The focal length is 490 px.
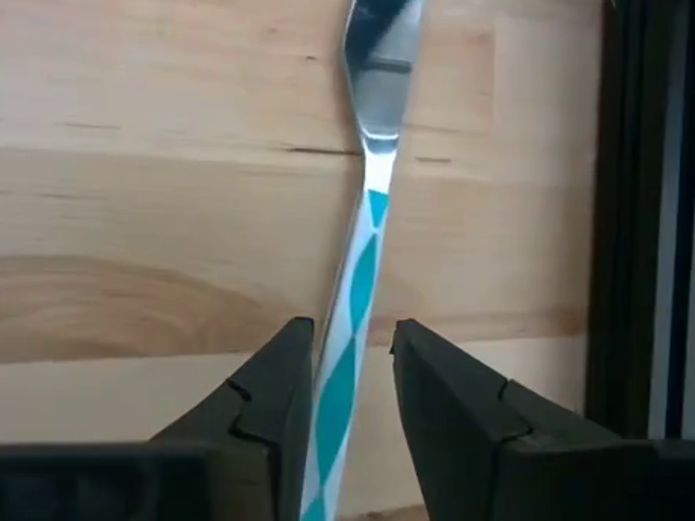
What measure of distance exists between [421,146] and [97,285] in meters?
0.09

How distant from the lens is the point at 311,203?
11.9 cm

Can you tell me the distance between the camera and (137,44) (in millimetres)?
101

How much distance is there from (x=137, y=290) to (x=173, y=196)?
0.072ft

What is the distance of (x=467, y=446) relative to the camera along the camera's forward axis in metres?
0.07

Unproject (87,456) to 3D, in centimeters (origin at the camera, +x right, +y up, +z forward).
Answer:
(-1.8, -1.4, 3.3)

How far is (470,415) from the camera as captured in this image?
0.230 ft

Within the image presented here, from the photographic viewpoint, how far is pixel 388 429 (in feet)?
0.43

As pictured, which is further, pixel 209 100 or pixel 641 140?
pixel 641 140

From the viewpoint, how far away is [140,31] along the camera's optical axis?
101mm

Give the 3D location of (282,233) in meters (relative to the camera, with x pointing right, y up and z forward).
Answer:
(-0.016, 0.006, 0.117)

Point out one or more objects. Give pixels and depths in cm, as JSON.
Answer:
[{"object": "handle", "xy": [349, 332], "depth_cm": 12.1}]

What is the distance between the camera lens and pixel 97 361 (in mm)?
103

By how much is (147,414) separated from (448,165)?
0.315 feet

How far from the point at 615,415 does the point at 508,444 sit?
109 mm

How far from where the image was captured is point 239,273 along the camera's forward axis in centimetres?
11.3

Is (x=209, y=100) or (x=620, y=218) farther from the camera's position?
(x=620, y=218)
